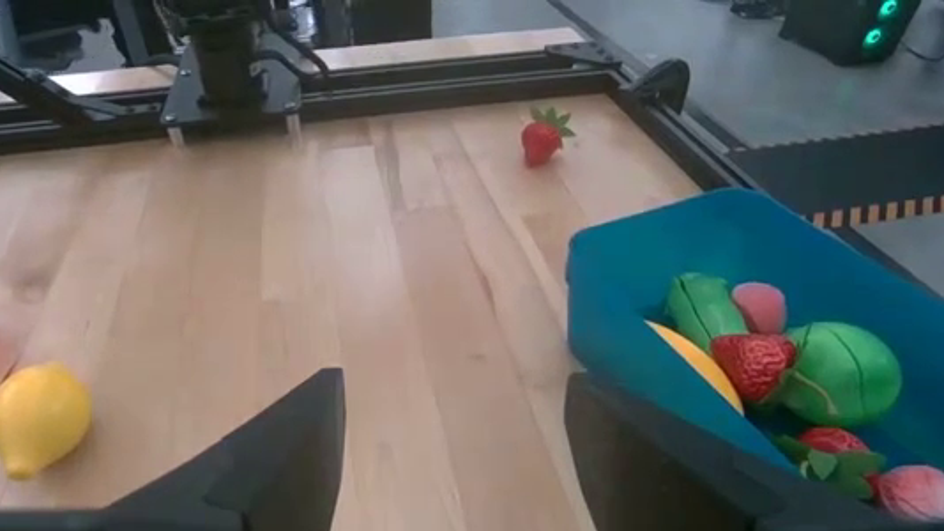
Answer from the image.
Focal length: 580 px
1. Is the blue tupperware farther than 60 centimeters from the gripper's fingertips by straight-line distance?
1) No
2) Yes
1)
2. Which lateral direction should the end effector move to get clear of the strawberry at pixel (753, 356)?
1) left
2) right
1)
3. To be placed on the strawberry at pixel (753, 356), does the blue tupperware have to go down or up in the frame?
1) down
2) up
1)
